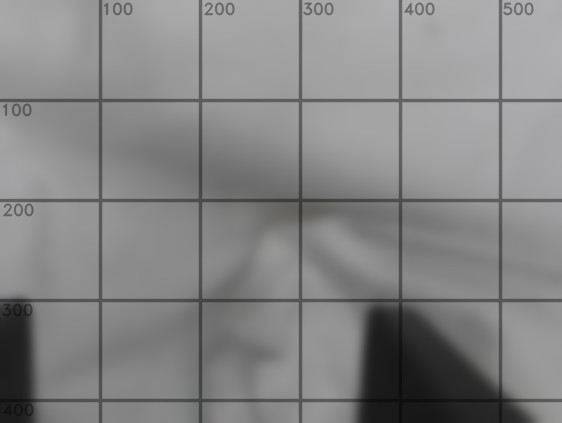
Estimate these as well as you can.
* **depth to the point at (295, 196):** 17.1 cm
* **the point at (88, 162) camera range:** 18.0 cm
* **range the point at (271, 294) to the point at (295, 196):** 1.8 cm
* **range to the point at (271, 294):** 17.4 cm
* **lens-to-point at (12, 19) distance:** 17.4 cm
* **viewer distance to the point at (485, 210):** 16.6 cm
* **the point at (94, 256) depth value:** 18.1 cm
